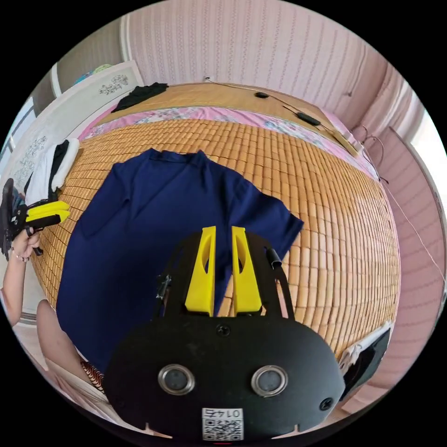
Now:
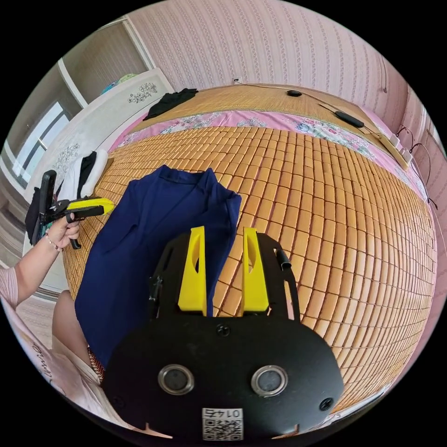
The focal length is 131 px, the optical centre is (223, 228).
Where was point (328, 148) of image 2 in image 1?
[288, 141]
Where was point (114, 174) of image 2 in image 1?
[88, 163]
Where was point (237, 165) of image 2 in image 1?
[221, 149]
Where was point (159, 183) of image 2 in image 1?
[149, 163]
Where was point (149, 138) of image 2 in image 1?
[124, 127]
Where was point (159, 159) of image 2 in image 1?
[142, 144]
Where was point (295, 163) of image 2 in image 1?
[265, 150]
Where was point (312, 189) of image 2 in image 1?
[279, 167]
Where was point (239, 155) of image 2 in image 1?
[221, 142]
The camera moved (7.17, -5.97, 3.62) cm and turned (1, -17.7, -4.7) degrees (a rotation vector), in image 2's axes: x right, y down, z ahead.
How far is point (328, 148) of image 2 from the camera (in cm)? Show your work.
Same point in image 1: (288, 141)
Lens distortion: too large to triangulate
Estimated depth ≈ 22.2 cm
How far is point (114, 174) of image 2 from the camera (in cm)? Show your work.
Same point in image 1: (88, 163)
Lens distortion: too large to triangulate
Estimated depth ≈ 41.0 cm
